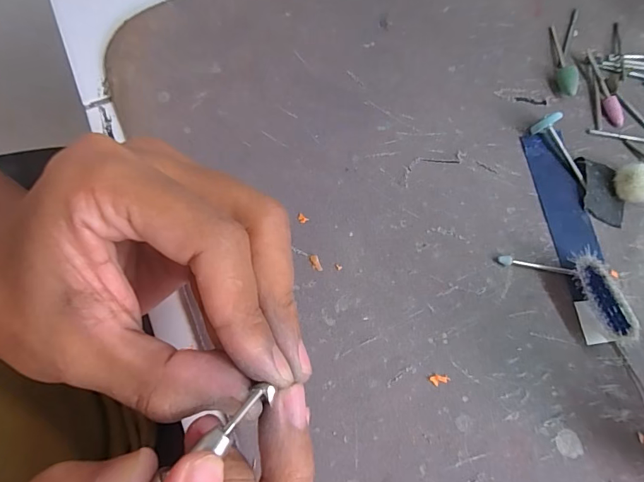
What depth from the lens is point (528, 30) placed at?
0.22 meters

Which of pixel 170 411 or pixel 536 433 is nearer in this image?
pixel 170 411

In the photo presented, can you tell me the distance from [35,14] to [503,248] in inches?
21.09

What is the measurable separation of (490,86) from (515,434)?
168 millimetres

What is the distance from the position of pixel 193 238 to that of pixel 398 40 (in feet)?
0.57

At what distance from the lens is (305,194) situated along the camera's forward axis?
0.19 m

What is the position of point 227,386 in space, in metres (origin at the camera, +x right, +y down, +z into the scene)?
(-0.026, 0.039, 0.109)

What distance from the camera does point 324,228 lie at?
0.19m

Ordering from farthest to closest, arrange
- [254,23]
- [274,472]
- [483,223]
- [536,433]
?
[254,23]
[483,223]
[536,433]
[274,472]

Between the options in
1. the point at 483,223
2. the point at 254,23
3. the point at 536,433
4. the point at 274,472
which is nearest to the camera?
the point at 274,472

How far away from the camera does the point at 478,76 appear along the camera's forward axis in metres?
0.21

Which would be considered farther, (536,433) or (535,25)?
(535,25)

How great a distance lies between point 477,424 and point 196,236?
0.459 ft

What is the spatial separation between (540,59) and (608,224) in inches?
3.76

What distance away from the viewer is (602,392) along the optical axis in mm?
173

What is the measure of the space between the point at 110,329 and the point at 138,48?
15.8 cm

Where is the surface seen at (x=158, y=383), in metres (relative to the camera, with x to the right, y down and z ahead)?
(-0.044, 0.039, 0.109)

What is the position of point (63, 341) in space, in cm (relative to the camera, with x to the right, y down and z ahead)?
(-7.5, 2.9, 11.6)

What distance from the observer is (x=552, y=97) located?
8.28 inches

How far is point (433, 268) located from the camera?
185mm

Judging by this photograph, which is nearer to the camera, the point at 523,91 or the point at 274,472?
the point at 274,472

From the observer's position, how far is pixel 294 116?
20.3 cm

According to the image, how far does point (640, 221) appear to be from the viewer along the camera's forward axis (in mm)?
195
